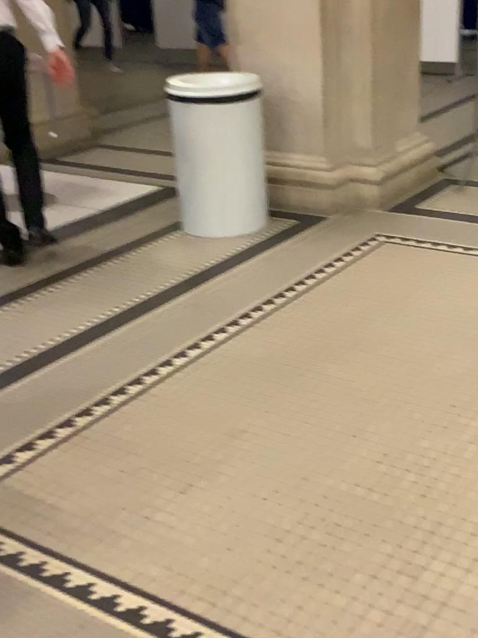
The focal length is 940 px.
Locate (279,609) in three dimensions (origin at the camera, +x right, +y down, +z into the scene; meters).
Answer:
(0.09, 0.65, 2.09)

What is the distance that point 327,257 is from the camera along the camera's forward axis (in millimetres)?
4195

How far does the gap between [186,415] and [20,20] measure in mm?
2087

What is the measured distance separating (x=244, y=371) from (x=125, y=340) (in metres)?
0.53

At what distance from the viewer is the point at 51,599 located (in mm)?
2170

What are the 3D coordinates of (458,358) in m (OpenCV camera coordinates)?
(0.75, 0.14, 3.19)

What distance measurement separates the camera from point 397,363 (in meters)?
3.18

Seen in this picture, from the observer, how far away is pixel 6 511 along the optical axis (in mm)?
2505

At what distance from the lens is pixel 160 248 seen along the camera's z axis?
4445mm

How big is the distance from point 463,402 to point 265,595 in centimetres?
106

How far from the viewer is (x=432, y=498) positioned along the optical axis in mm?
2432

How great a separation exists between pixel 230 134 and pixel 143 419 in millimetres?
1948

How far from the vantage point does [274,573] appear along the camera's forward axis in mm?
2201

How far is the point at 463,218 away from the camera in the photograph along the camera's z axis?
460cm

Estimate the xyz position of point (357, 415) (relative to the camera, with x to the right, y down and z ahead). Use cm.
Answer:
(36, 30, 286)

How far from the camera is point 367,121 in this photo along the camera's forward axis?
4904 mm
